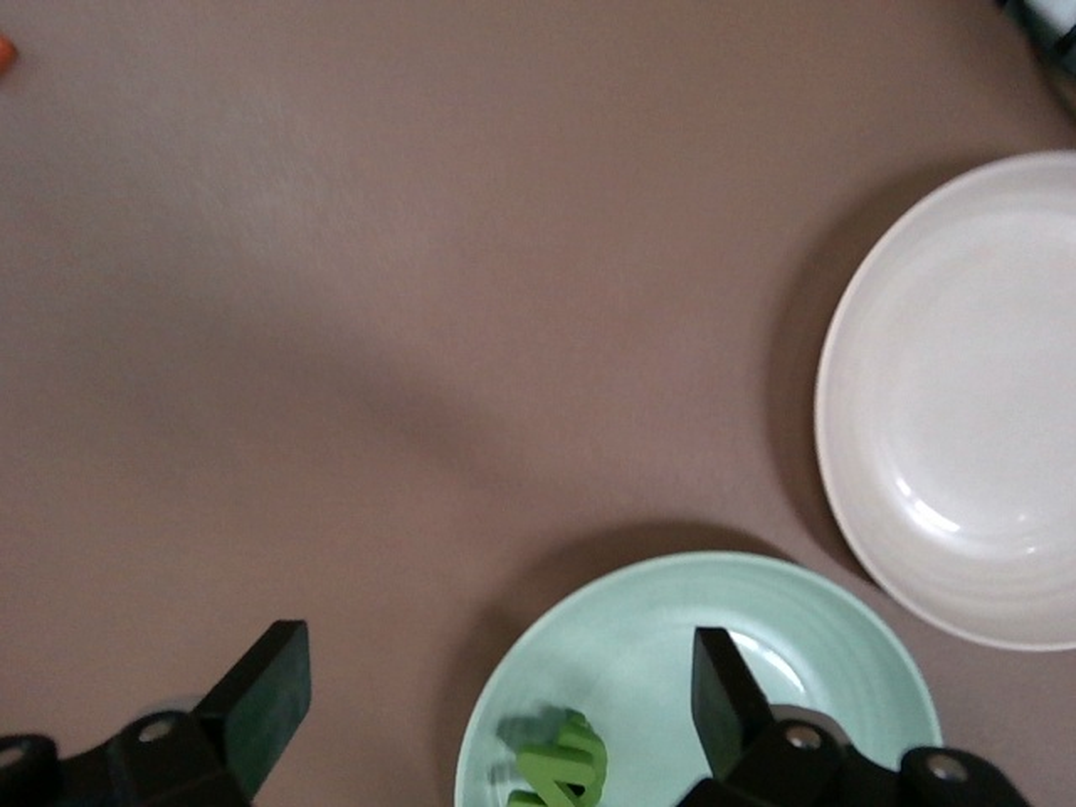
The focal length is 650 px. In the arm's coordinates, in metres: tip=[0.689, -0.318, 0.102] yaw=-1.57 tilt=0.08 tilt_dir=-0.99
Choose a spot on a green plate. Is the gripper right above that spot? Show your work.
Green plate: pixel (607, 654)
Where the gripper would land: (500, 549)
Error right in the image ≈ 0.044 m
Error up in the image ≈ -0.045 m
Image right, in the arm's axes = (cos(yaw), sin(yaw)) = (cos(-1.57), sin(-1.57)) = (0.001, -1.000)
Image up, in the arm's axes = (-sin(yaw), cos(yaw)) = (1.000, 0.001)
Move = error right × image right + error up × image up = 0.044 × (0.001, -1.000) + (-0.045) × (1.000, 0.001) = (-0.045, -0.044) m
Goal = tip + move = (0.689, -0.318) + (-0.045, -0.044) = (0.644, -0.362) m
Length of the move = √((-0.045)² + (-0.044)²) = 0.063 m
Lined up (within 0.02 m)? 0.063 ≥ 0.02, so no
